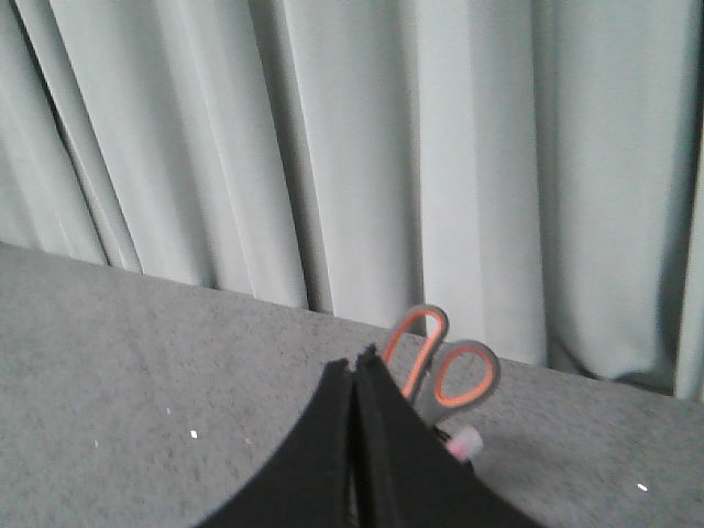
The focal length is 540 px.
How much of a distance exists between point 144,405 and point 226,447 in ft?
0.363

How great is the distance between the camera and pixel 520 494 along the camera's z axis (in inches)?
16.60

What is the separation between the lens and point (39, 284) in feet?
2.531

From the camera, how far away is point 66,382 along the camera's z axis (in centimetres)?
57.9

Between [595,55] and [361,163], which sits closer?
[595,55]

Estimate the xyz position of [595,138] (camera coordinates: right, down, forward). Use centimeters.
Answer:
(20.6, -9.8, 46.7)

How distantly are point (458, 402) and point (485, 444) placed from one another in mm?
145

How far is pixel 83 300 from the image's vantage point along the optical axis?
2.372 ft

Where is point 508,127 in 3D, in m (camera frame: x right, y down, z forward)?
(0.128, -0.106, 0.455)

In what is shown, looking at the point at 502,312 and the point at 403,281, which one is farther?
the point at 403,281

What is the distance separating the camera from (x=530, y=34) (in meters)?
0.440

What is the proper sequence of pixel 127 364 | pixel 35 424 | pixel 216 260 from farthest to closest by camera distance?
pixel 216 260
pixel 127 364
pixel 35 424

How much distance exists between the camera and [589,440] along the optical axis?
1.515 ft

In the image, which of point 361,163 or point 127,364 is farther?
point 127,364

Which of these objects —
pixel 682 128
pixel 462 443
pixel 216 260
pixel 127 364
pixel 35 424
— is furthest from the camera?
pixel 216 260

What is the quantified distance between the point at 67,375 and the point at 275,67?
15.70 inches

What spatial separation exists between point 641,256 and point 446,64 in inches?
9.73

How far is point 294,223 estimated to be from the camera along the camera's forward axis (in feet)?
2.076

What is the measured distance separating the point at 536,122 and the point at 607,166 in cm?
7.2

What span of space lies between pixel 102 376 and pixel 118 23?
0.377 m

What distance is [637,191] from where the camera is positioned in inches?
18.37

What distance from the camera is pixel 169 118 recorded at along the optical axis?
2.110 ft

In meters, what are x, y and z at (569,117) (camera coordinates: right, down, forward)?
(0.185, -0.118, 0.472)
